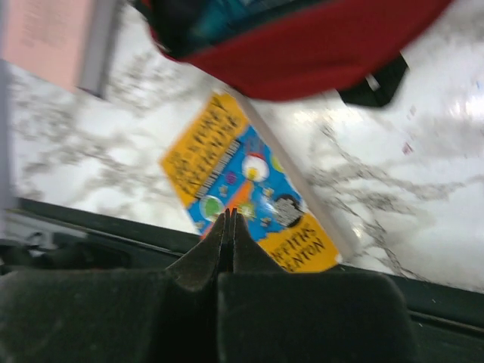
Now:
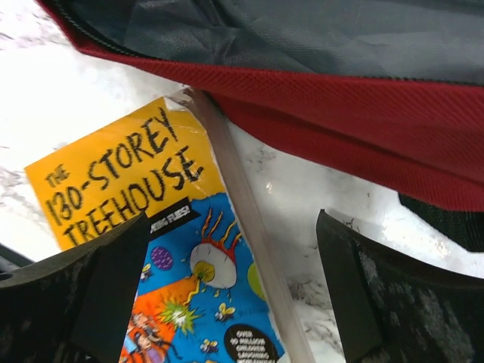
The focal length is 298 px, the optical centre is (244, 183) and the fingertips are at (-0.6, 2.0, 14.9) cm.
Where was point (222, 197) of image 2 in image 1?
[250, 127]
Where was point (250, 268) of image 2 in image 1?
[271, 157]
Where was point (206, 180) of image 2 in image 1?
[241, 123]
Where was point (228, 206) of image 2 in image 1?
[254, 130]
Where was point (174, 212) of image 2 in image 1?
[232, 148]
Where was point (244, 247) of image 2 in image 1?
[266, 148]
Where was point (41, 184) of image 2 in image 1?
[168, 166]
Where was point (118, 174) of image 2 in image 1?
[202, 141]
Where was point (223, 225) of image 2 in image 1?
[254, 142]
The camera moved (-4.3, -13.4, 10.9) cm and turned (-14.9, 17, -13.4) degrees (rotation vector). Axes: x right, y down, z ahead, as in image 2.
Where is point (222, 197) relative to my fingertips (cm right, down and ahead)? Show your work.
Same point in image 1: (250, 127)
Lens distortion: small
Without the rotation = (250, 127) rotated by (14.9, -17, 13.4) degrees = (181, 30)
Shift in y = 30 − 197 = -167 px
Pixels from centre = 30 − 183 = -153 px
Depth = (focal length × move down − pixels from centre × move ahead) ÷ shift = (298 × (-13.4) − (-153) × 10.9) ÷ (-167) = (-3993.2 − (-1667.7)) ÷ (-167) = -2325.5 ÷ (-167) = 13.9 cm
Right of the camera = (x − centre x) × depth ÷ focal length = (222 − 244) × 13.9 ÷ 298 = -1.0 cm
Down from the camera = (y − centre y) × depth ÷ focal length = (197 − 183) × 13.9 ÷ 298 = 0.7 cm
Offset = (right, down, depth) − fingertips = (-1.0, 0.7, 13.9) − (-0.6, 2.0, 14.9) = (-0.4, -1.3, -1.0) cm
Between the fingers? maybe
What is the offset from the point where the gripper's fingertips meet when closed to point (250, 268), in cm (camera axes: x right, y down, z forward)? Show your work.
Same point in image 1: (271, 157)
Lens distortion: small
Without the rotation = (271, 157) rotated by (14.9, -17, 13.4) degrees = (196, 71)
Shift in y = 71 − 268 = -197 px
Pixels from centre = 71 − 183 = -112 px
Depth = (focal length × move down − pixels from centre × move ahead) ÷ shift = (298 × (-13.4) − (-112) × 10.9) ÷ (-197) = (-3993.2 − (-1220.8)) ÷ (-197) = -2772.4 ÷ (-197) = 14.1 cm
Right of the camera = (x − centre x) × depth ÷ focal length = (250 − 244) × 14.1 ÷ 298 = 0.3 cm
Down from the camera = (y − centre y) × depth ÷ focal length = (268 − 183) × 14.1 ÷ 298 = 4.0 cm
Offset = (right, down, depth) − fingertips = (0.3, 4.0, 14.1) − (-0.6, 2.0, 14.9) = (0.9, 2.0, -0.8) cm
Between the fingers? yes
